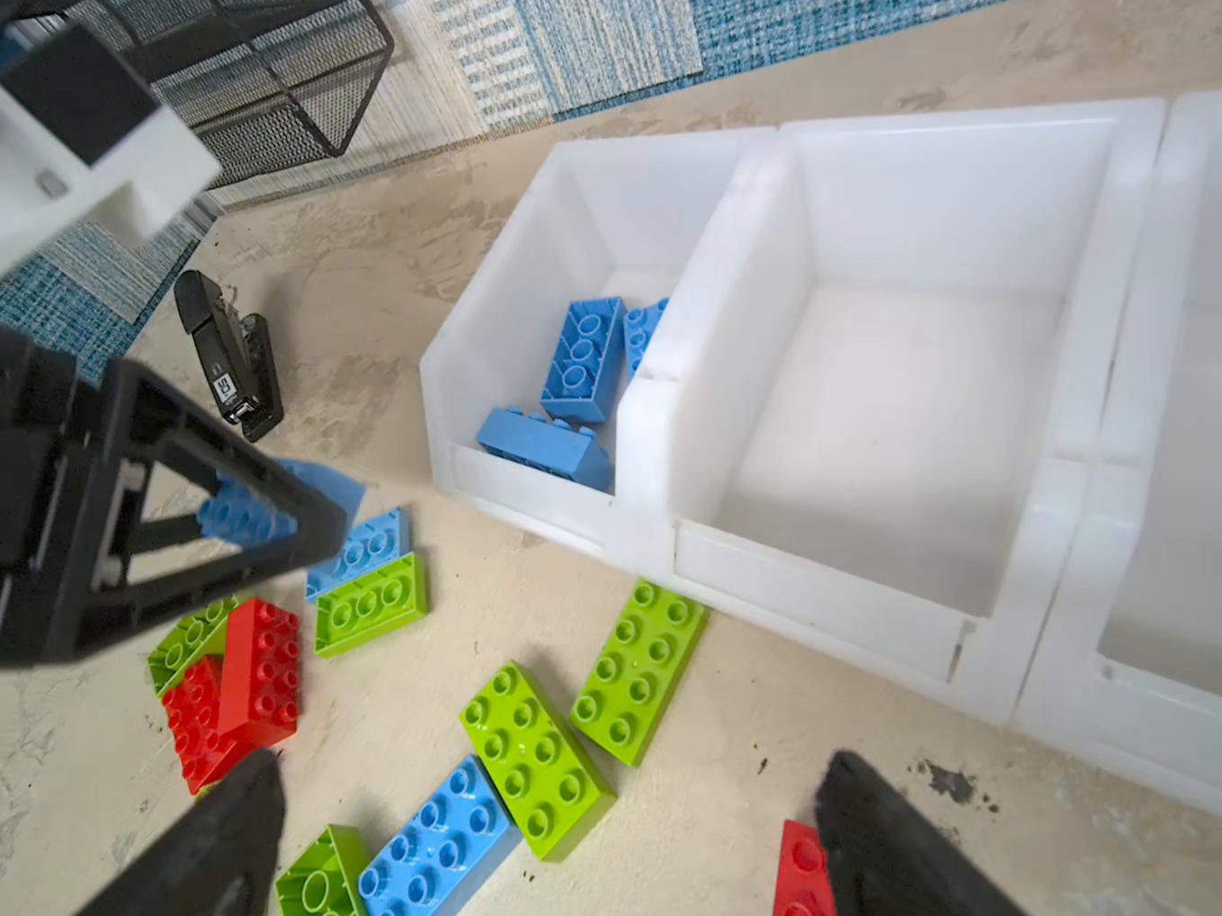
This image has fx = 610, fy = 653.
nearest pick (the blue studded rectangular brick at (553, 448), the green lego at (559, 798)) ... The green lego
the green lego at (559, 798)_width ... 34 millimetres
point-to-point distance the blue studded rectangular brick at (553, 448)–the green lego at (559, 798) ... 134 millimetres
